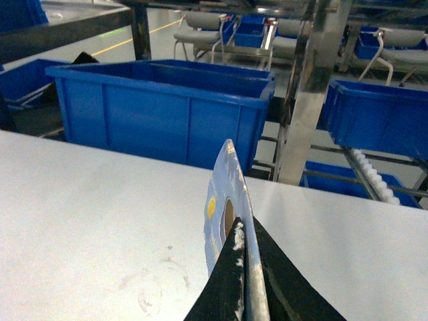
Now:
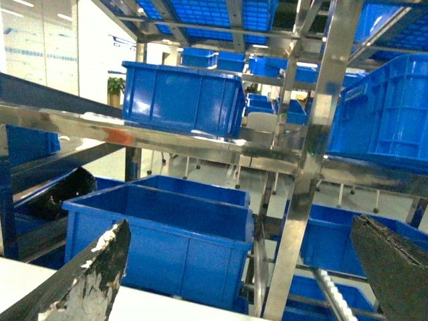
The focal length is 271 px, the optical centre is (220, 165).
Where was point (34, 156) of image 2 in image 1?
[16, 27]
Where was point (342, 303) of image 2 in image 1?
[375, 177]
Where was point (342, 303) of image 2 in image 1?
[376, 177]
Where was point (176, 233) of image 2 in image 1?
[174, 92]
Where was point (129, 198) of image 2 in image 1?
[133, 74]
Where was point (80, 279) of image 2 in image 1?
on the gripper
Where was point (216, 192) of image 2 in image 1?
[236, 74]
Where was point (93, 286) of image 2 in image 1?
on the gripper
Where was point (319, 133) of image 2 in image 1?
out of view
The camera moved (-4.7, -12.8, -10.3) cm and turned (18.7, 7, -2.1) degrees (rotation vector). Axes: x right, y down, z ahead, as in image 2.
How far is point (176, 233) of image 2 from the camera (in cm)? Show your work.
Match in image 1: (174, 92)
Lens distortion: small
With the camera's turn undone = (174, 92) rotated by (-18.7, -7, 2.1) degrees = (142, 179)
Shift in y = 179 - 233 = -54 px
Pixels from centre = 179 - 165 = 14 px
Depth = (focal length × move down - pixels from centre × move ahead) / shift = (271 × (-12.8) - 14 × (-10.3)) / (-54) = (-3468.8 - (-144.2)) / (-54) = -3324.6 / (-54) = 61.6 cm
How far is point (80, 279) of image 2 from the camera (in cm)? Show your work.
Match in image 1: it moves with the camera, so can't triangulate
Depth ≈ 6.9 cm
